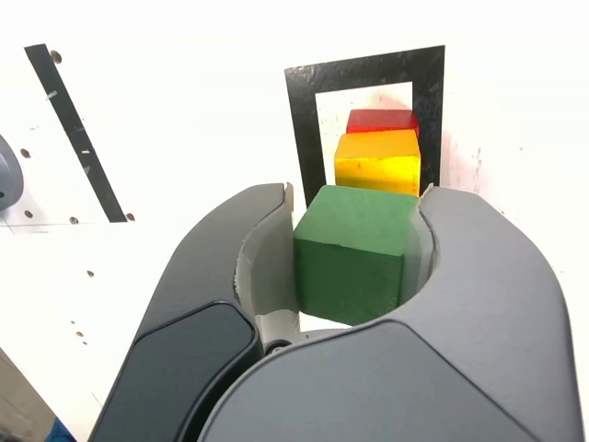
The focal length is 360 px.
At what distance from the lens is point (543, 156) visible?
0.228 m

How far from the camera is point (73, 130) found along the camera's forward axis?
0.952 feet

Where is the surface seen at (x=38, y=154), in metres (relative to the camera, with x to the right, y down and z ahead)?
(-0.221, -0.059, 0.310)

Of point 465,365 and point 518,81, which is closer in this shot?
point 465,365

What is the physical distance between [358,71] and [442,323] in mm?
199

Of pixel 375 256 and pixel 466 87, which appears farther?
pixel 466 87

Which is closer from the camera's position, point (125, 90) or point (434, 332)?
point (434, 332)

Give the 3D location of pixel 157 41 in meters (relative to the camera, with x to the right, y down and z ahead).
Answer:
(-0.091, -0.121, 0.241)

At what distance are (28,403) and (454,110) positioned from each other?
10.266 feet

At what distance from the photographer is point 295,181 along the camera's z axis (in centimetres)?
27.5

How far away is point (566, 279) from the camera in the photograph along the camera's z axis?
0.268m

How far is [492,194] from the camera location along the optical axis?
9.72 inches

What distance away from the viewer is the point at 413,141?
0.179 meters

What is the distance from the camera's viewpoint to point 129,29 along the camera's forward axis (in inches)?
9.45

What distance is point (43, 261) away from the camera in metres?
0.385

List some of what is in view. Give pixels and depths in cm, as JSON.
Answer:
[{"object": "red cube", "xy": [382, 120], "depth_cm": 21.3}, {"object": "yellow cube", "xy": [378, 161], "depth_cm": 16.6}, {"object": "green cube", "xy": [352, 251], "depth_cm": 11.7}]

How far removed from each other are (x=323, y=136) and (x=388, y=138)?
0.073 meters
